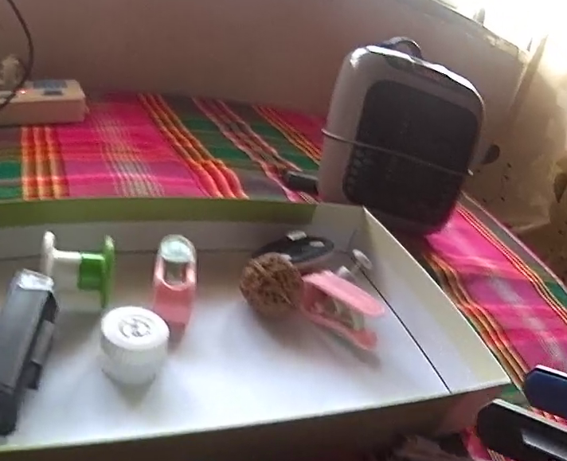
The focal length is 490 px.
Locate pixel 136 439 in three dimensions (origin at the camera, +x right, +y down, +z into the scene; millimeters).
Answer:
(-39, 57, 121)

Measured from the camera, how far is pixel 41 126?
40.0cm

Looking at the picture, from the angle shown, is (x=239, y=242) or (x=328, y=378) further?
(x=239, y=242)

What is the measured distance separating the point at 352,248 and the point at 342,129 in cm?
8.8

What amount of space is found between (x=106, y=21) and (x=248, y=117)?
19.4cm

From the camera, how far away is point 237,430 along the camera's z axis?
137 mm

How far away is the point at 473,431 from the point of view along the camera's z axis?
0.738ft

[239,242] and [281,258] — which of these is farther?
[239,242]

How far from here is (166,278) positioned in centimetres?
22.1

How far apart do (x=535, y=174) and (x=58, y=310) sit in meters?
0.806

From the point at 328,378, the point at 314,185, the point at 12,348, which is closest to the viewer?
the point at 12,348

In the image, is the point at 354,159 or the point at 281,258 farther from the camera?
the point at 354,159

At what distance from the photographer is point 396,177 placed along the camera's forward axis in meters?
0.361

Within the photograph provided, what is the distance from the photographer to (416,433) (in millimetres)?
192

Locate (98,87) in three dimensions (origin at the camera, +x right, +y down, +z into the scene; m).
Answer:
(-0.201, -0.176, 0.532)

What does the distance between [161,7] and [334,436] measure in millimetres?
509

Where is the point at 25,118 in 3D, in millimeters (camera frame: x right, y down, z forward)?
(-221, -114, 396)

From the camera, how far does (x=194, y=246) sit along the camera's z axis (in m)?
0.273

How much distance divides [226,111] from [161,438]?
18.84 inches

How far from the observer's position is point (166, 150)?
40.4 cm

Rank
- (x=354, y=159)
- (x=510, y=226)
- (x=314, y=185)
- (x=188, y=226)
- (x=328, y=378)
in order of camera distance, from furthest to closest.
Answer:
(x=510, y=226) → (x=314, y=185) → (x=354, y=159) → (x=188, y=226) → (x=328, y=378)

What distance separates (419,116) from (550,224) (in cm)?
56.8

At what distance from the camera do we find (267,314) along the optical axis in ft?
0.775
